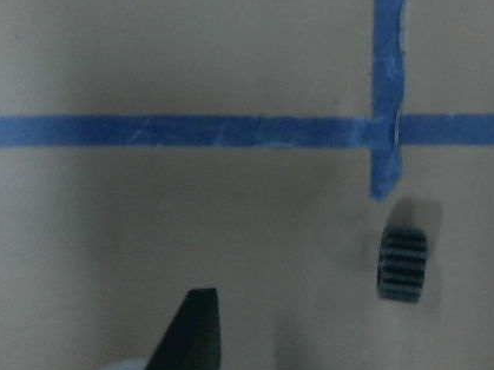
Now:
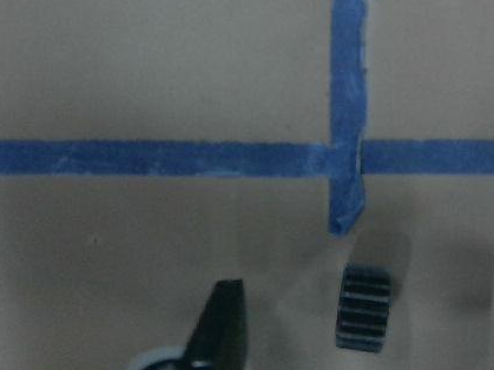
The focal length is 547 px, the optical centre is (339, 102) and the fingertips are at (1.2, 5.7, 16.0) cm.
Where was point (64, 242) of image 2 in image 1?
[137, 206]
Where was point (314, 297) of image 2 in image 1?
[357, 255]
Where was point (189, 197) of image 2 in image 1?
[248, 166]
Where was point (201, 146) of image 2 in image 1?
[258, 121]
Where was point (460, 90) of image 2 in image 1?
[486, 70]
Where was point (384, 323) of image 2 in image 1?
[421, 275]
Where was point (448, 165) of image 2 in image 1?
[475, 137]
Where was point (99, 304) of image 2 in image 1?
[167, 262]
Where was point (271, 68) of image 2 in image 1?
[321, 51]
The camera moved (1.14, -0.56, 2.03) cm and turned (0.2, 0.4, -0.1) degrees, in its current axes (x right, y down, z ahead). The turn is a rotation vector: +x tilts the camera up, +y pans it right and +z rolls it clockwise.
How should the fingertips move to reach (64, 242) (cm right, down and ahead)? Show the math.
Match in image 1: (137, 206)
Lens distortion: small
Without the rotation = (137, 206) rotated by (-0.2, -0.4, 0.1) degrees = (132, 208)
Shift in x = 132 - 64 = 68 px
Pixels from centre = 132 - 339 = -207 px
Depth = (focal length · move right - pixels from centre · move ahead) / shift = (547 · 1.14 - (-207) · 2.03) / 68 = (623.58 - (-420.21)) / 68 = 1043.79 / 68 = 15.3 cm
Right of the camera = (x - centre x) · depth / focal length = (64 - 339) · 15.3 / 547 = -7.7 cm
Down from the camera = (y - centre y) · depth / focal length = (242 - 102) · 15.3 / 547 = 3.9 cm
From the fingertips = (right, down, depth) - fingertips = (-7.7, 3.9, 15.3) - (1.2, 5.7, 16.0) = (-8.9, -1.8, -0.7) cm
Between the fingers? no
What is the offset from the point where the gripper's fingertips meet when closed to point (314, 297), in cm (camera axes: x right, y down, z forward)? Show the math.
Match in image 1: (357, 255)
Lens distortion: small
Without the rotation = (357, 255) rotated by (-0.2, -0.4, 0.1) degrees = (353, 257)
Shift in y = 257 - 297 = -40 px
Pixels from centre = 257 - 102 = 155 px
Depth = (focal length · move down - pixels from centre · move ahead) / shift = (547 · (-0.56) - 155 · 2.03) / (-40) = (-306.32 - 314.65) / (-40) = -620.97 / (-40) = 15.5 cm
Right of the camera = (x - centre x) · depth / focal length = (314 - 339) · 15.5 / 547 = -0.7 cm
Down from the camera = (y - centre y) · depth / focal length = (297 - 102) · 15.5 / 547 = 5.5 cm
From the fingertips = (right, down, depth) - fingertips = (-0.7, 5.5, 15.5) - (1.2, 5.7, 16.0) = (-1.9, -0.2, -0.5) cm
Between the fingers? yes
